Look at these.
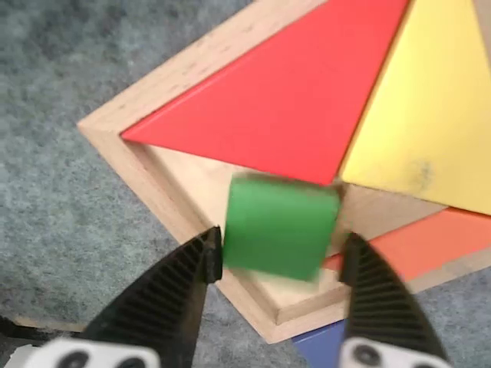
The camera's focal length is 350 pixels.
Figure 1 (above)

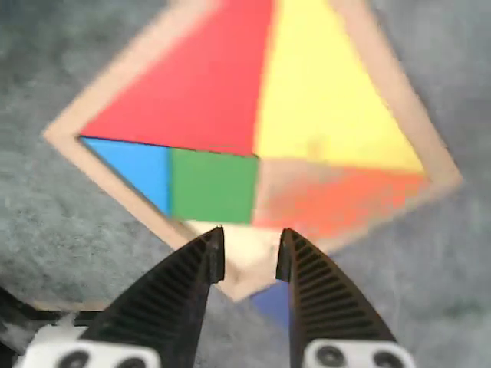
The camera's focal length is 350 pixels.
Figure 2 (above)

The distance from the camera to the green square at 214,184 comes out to 154 mm.
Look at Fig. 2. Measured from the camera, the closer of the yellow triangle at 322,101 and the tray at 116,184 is the yellow triangle.
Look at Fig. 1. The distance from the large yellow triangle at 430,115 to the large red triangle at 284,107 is 44 mm.
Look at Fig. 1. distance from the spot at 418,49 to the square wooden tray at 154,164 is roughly 89 mm
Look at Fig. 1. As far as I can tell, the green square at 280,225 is 115 mm from the camera.
